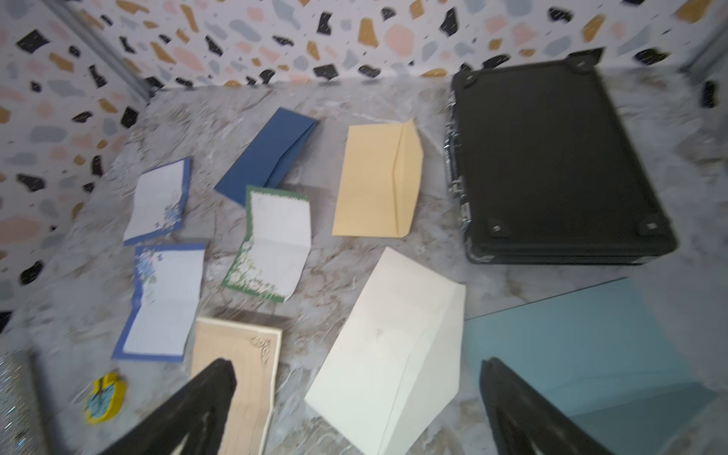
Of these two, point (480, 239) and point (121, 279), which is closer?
point (480, 239)

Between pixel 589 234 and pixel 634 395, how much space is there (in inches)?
6.38

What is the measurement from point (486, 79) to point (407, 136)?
0.475 ft

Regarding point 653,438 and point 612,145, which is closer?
point 653,438

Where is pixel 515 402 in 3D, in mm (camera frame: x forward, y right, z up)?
(75, 46, -49)

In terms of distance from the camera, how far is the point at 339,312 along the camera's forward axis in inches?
14.25

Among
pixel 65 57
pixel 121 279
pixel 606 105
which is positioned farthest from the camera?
pixel 65 57

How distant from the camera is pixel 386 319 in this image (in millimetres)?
345

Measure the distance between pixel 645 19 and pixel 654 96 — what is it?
11.0 cm

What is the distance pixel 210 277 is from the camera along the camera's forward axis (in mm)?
423

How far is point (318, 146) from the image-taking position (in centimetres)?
49.8

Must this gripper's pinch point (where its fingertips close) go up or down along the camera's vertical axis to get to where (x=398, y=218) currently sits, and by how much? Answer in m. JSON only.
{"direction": "up", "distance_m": 0.061}

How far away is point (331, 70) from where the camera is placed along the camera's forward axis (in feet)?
1.888

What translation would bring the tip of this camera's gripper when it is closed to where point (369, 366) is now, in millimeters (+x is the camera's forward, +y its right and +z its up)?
(230, 14, -117)

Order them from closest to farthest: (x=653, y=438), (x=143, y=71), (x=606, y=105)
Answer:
1. (x=653, y=438)
2. (x=606, y=105)
3. (x=143, y=71)

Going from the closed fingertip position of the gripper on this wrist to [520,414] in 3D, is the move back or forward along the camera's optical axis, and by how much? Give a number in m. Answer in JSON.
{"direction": "back", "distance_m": 0.022}

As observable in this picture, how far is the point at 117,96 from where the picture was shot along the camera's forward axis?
0.660 m

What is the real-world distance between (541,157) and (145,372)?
62.6cm

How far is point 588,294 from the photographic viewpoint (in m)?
0.313

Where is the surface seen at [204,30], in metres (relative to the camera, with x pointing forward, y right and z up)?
(0.541, -0.327, 0.386)

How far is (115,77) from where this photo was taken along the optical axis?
0.651 m

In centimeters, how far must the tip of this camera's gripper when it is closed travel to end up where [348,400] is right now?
26.7

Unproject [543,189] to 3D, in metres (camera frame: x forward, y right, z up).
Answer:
(0.313, 0.227, 0.041)

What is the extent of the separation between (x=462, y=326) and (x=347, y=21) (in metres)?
0.525

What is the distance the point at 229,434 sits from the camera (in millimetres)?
326

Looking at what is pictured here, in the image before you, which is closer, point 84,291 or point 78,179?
point 84,291

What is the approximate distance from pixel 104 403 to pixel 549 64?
800 mm
